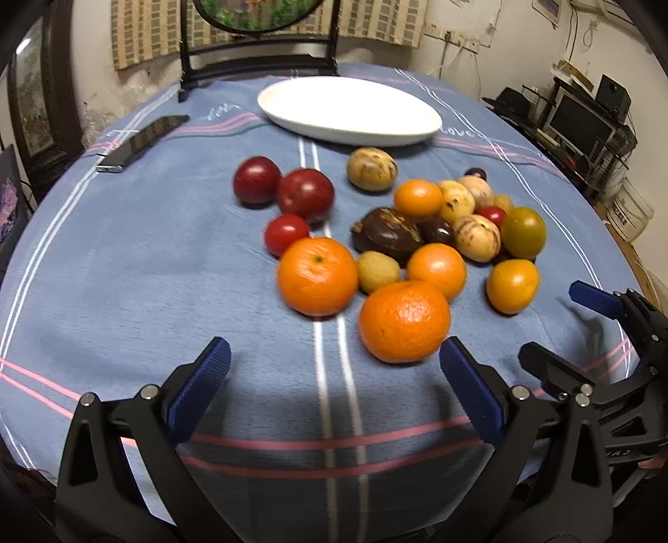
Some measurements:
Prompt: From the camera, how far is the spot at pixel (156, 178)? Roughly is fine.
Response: roughly 8 inches

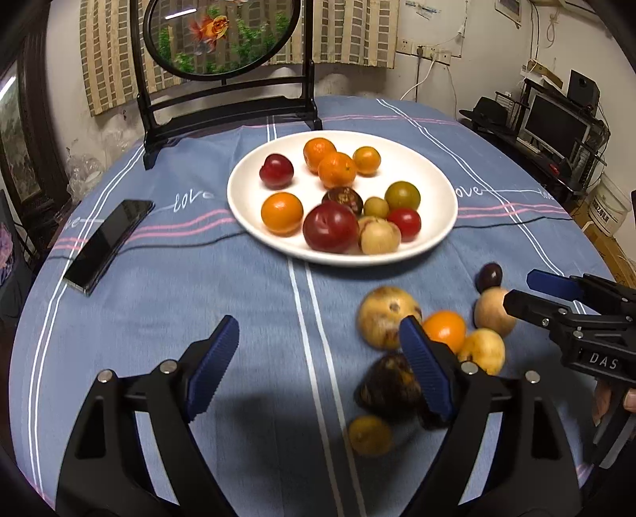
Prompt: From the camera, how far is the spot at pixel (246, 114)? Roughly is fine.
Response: roughly 17 inches

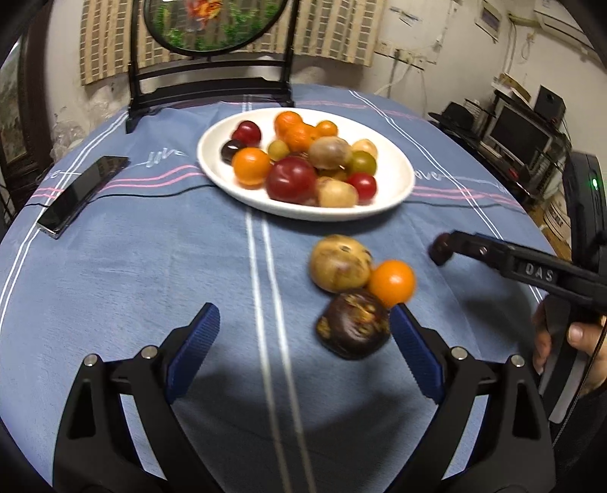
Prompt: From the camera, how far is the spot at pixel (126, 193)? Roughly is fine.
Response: roughly 8 inches

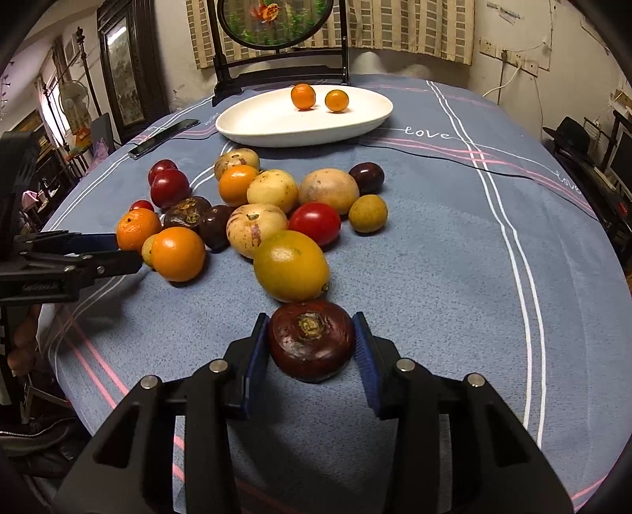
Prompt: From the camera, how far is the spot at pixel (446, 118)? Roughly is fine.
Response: roughly 12 inches

